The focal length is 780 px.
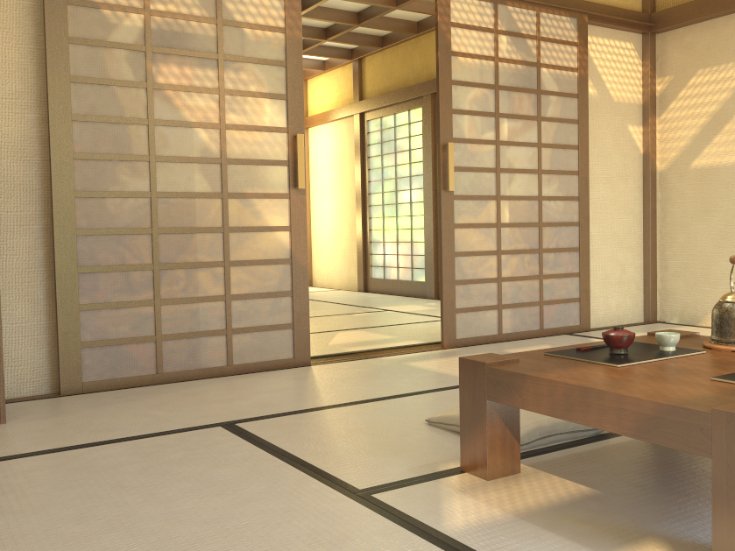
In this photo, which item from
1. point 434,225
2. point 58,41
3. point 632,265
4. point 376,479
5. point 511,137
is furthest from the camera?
point 434,225

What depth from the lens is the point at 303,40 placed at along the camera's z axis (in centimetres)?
916

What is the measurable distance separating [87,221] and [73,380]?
0.76 metres

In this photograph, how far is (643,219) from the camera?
5977mm

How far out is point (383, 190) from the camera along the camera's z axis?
9380mm

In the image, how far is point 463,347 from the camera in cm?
489

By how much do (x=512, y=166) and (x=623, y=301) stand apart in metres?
1.56

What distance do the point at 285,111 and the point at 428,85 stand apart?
4344 millimetres

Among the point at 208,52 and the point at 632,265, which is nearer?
the point at 208,52

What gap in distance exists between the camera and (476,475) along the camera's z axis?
231 centimetres

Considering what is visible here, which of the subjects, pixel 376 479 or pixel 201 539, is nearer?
pixel 201 539

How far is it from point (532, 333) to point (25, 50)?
137 inches

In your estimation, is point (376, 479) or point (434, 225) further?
point (434, 225)

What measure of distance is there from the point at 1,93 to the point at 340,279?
689 centimetres

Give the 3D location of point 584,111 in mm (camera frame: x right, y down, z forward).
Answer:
(1544, -1164, 5461)

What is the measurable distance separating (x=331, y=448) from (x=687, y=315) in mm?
4043

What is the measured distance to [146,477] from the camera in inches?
94.6

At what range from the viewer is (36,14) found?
3.72 meters

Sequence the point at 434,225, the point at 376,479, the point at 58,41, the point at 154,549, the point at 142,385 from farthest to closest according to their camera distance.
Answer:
the point at 434,225
the point at 142,385
the point at 58,41
the point at 376,479
the point at 154,549

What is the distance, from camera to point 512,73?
5111 millimetres

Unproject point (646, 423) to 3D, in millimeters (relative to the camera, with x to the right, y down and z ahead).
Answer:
(640, 340, 1765)

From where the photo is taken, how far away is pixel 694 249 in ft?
18.8

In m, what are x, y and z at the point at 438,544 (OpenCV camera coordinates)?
(0.17, 0.63, 1.82)
